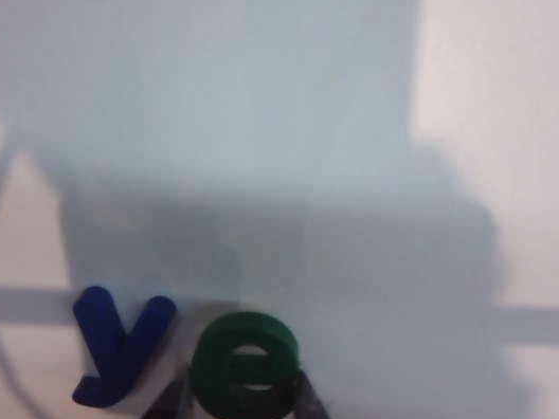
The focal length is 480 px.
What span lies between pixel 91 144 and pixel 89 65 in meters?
0.017

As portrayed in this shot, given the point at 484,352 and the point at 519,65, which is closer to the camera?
the point at 519,65

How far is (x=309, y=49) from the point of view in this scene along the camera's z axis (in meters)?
0.093

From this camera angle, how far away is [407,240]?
0.108 metres

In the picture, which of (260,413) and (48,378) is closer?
(260,413)

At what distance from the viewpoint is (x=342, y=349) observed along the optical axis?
12.0cm

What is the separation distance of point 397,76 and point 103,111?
6.1 cm

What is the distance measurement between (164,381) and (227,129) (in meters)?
0.069

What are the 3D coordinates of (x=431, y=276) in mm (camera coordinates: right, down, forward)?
(35, 15, 111)

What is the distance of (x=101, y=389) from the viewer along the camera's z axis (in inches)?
4.86

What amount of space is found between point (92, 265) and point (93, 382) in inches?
1.31

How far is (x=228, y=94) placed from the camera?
0.098m

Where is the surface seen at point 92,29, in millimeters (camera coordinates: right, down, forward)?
(-37, -36, 94)

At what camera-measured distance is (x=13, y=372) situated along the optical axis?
0.129m

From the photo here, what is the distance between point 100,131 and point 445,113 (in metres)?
0.072

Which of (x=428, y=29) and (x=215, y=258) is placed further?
(x=215, y=258)

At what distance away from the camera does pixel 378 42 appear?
0.092 meters

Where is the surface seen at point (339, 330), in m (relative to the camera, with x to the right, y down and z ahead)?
(0.015, 0.029, 0.118)

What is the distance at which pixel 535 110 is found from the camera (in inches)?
3.74

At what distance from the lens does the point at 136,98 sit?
9.9 centimetres

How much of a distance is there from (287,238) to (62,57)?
0.197ft
